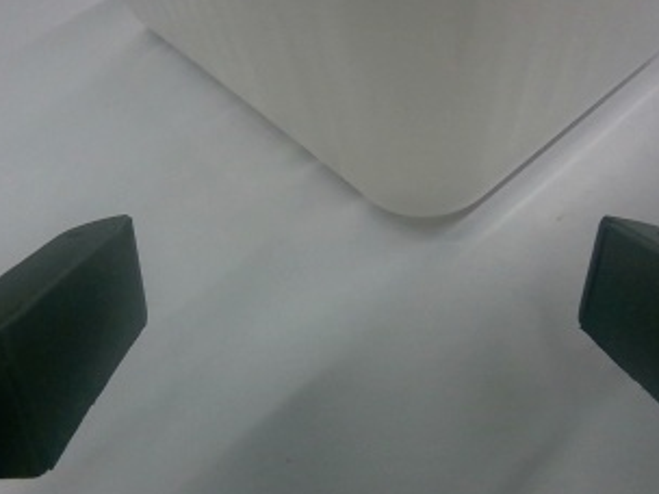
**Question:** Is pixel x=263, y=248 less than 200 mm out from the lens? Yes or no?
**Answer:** yes

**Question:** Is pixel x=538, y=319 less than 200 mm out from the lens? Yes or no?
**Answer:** yes

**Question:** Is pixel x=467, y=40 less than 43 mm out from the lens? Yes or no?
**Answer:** no

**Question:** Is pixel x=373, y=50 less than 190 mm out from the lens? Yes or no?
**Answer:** yes

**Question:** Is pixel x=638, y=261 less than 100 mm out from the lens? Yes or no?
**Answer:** yes

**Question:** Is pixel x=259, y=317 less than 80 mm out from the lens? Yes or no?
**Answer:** no

